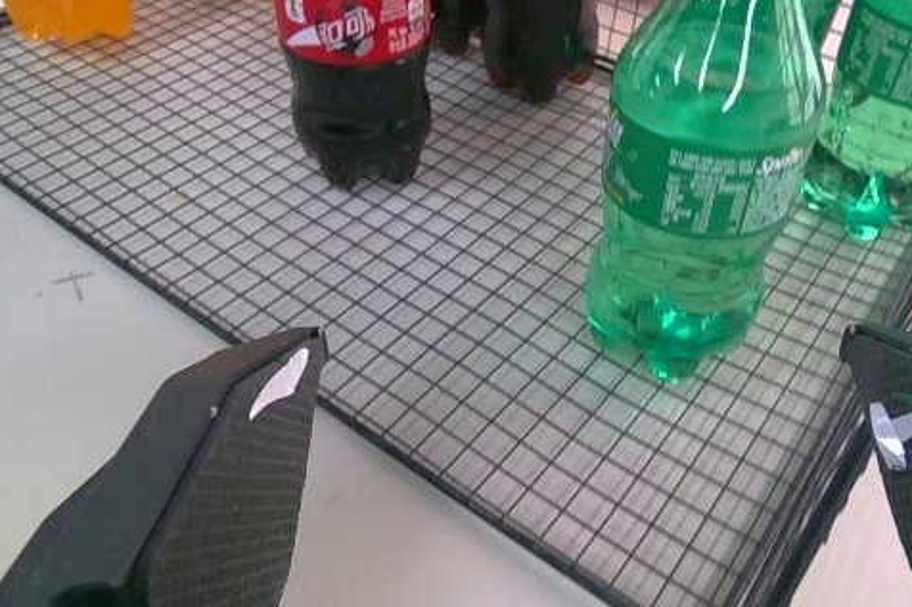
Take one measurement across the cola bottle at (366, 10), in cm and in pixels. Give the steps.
Physical span ≈ 5.9 cm
Edges: (278, 19), (428, 4)
Span in the image = √((428 - 278)² + (19 - 4)²) = 151 px
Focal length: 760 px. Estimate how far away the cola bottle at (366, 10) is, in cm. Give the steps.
Depth = focal length × physical span / span in the image = 760 × 5.9 / 151 = 29.7 cm
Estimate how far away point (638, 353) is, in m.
0.29
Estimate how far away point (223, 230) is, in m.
0.32
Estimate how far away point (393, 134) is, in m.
0.33
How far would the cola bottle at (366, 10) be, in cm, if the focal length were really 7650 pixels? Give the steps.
Depth = focal length × physical span / span in the image = 7650 × 5.9 / 151 = 298.9 cm
